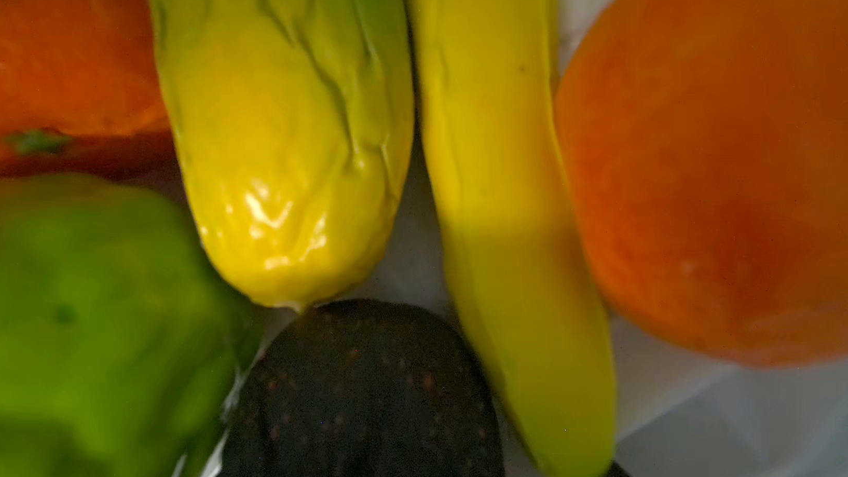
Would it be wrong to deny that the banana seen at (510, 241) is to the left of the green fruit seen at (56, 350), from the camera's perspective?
No.
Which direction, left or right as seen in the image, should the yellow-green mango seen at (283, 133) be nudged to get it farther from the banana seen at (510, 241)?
Left.
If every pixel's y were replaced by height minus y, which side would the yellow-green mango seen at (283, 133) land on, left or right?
Left.
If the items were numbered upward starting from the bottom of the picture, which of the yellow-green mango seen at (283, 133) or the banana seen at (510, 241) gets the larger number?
The yellow-green mango.
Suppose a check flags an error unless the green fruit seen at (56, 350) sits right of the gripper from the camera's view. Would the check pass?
No.
